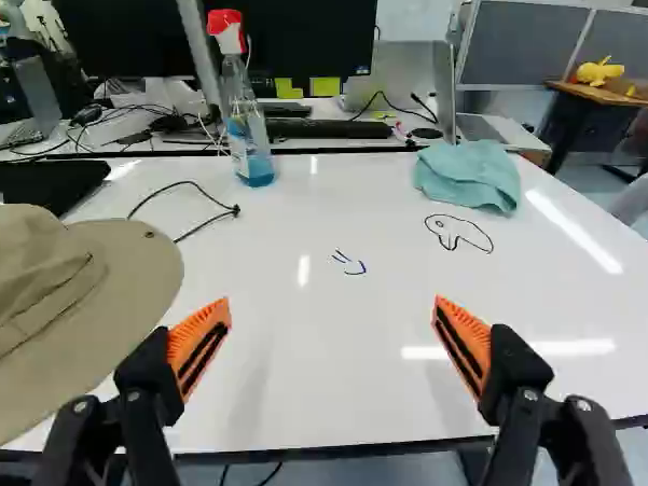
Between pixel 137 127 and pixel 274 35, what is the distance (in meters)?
0.418

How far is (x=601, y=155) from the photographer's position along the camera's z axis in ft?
7.802

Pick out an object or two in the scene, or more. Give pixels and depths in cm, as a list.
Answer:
- glossy white worktop (297,378): 22.6 cm

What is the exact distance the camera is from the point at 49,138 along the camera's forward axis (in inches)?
25.28

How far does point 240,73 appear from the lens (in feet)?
1.259

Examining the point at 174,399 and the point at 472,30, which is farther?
the point at 472,30

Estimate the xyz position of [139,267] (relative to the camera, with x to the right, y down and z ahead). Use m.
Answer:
(-0.215, 0.029, 0.302)

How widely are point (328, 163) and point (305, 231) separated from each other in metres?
0.274

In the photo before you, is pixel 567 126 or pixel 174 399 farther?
pixel 567 126

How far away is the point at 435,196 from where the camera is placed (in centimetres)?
47.8

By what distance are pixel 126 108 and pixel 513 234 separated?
95.5 cm

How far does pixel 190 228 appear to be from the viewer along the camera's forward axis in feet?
1.248

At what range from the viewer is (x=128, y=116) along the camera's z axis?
67.5 cm

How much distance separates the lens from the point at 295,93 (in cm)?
74.6

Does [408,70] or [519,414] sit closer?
[519,414]

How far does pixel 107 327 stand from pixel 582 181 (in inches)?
126.61

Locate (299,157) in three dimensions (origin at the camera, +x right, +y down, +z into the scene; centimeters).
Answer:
(-6.1, -20.9, 63.8)

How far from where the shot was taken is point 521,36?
5.936 ft
